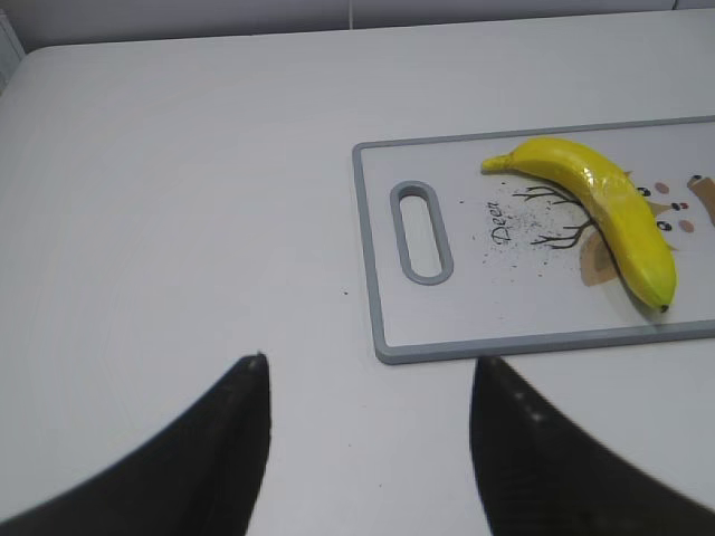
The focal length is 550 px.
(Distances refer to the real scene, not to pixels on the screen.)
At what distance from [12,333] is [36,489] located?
12.2 centimetres

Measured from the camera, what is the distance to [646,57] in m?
0.60

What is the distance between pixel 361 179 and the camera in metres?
0.48

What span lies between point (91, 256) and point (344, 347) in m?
0.22

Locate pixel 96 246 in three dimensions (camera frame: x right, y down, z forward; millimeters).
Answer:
(-213, -4, 444)

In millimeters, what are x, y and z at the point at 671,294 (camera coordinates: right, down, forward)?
(208, 29, 370)

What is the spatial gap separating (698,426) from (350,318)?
0.760ft

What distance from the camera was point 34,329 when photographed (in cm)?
39.4

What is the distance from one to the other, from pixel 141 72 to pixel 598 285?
1.675 ft

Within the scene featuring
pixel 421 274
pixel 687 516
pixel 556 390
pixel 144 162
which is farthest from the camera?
pixel 144 162

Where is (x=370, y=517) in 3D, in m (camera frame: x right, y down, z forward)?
(0.005, 0.150, 0.312)

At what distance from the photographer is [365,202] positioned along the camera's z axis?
0.47 metres

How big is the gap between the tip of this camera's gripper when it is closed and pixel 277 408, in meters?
0.25

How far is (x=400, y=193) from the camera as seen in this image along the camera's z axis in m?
0.47

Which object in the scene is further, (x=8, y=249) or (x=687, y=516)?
(x=8, y=249)

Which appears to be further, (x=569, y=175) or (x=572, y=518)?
(x=569, y=175)

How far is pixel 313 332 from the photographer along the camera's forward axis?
0.39 m

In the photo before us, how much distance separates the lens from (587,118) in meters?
0.54

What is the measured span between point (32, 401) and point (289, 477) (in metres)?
0.18

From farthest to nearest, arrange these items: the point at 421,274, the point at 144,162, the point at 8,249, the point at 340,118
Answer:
the point at 340,118 > the point at 144,162 > the point at 8,249 > the point at 421,274

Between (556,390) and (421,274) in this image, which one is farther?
(421,274)

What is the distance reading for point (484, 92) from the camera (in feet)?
1.86

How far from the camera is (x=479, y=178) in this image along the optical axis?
0.48m

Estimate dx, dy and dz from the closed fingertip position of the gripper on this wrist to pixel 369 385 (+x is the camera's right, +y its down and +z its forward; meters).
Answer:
(0.003, 0.057, 0.243)

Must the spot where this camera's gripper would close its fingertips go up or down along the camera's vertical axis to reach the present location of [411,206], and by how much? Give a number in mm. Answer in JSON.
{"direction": "up", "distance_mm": 71}

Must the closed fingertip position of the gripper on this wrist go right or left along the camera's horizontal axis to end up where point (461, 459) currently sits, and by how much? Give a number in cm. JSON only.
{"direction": "right", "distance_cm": 5.8}

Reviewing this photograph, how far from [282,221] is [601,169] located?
26.0 cm
